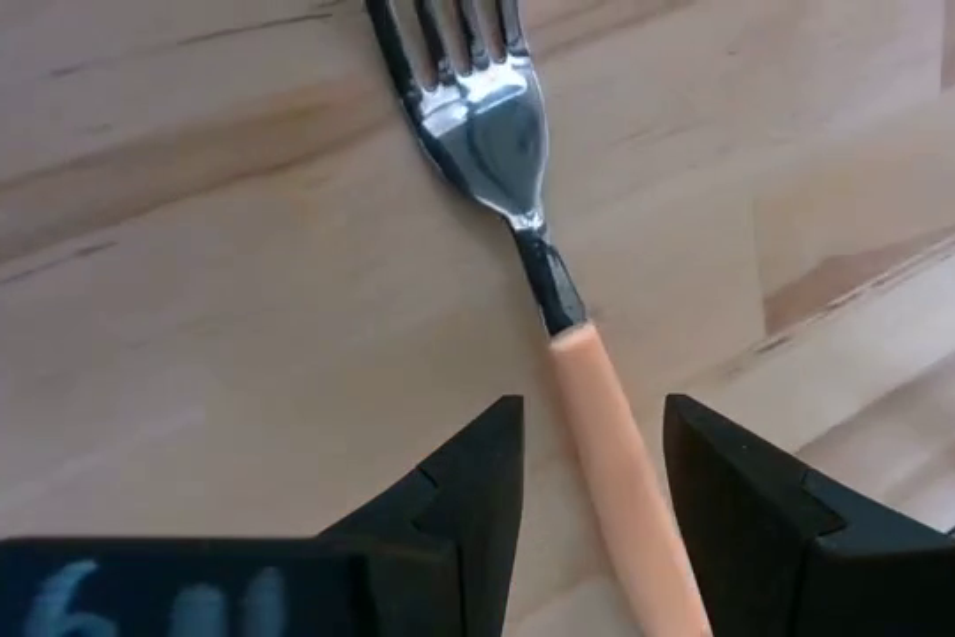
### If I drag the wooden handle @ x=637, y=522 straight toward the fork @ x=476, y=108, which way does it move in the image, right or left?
left

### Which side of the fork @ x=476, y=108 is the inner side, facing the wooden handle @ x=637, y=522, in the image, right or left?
right

